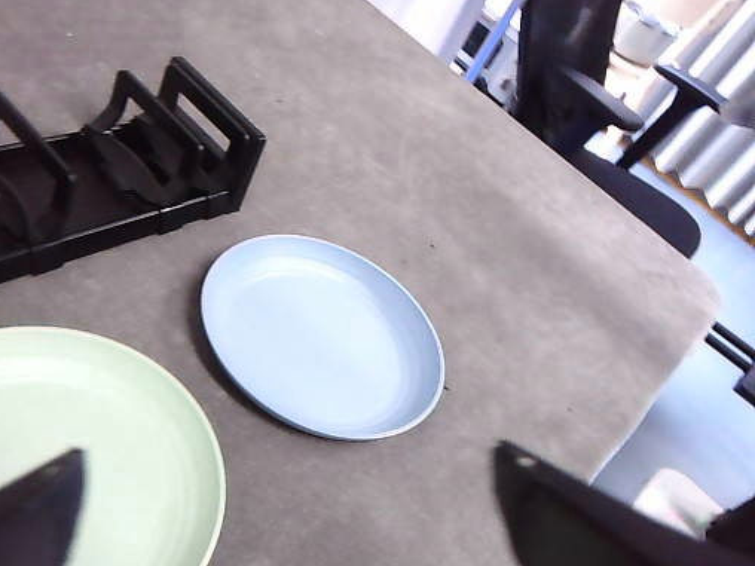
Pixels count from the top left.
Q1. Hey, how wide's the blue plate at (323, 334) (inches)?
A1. 7.9 inches

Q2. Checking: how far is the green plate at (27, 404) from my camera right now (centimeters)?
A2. 40.6 centimeters

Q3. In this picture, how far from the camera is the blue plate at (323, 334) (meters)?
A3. 0.539 meters

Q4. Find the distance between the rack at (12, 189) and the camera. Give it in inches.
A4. 19.2 inches

